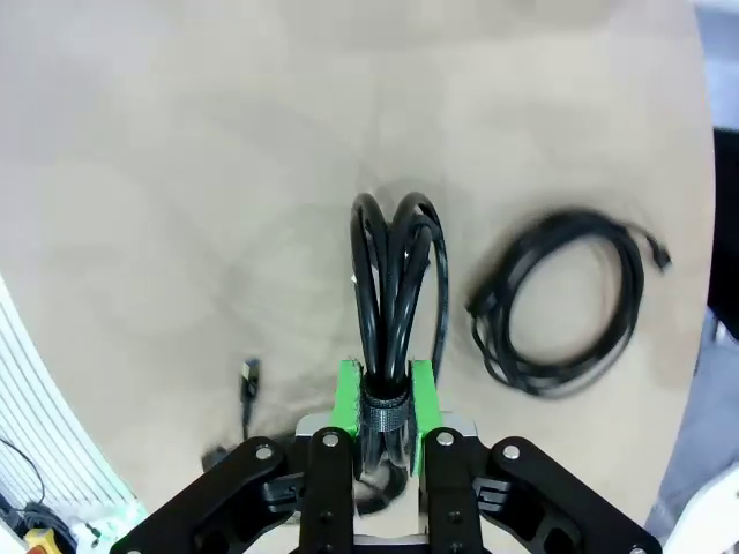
distance camera the loose plug located at 248,381
Answer in a sentence. Answer: It's about 293 mm away.
distance camera the surface at 709,441
Answer in a sentence. Answer: It's about 1830 mm away.
distance camera the surface at 65,77
Answer in a sentence. Answer: It's about 196 mm away.
distance camera the surface at 527,388
Answer in a sentence. Answer: It's about 298 mm away.
distance camera the surface at 300,322
Answer in a sentence. Answer: It's about 279 mm away.
distance camera the surface at 170,120
Answer in a sentence. Answer: It's about 219 mm away.
nearer the camera? the surface at 248,375 or the surface at 345,529
Answer in a sentence. Answer: It looks like the surface at 345,529 is nearer.
What's the length of the vector from the loose plug located at 248,381 to the surface at 248,375? Answer in a sentence. Answer: It comes to 5 mm.
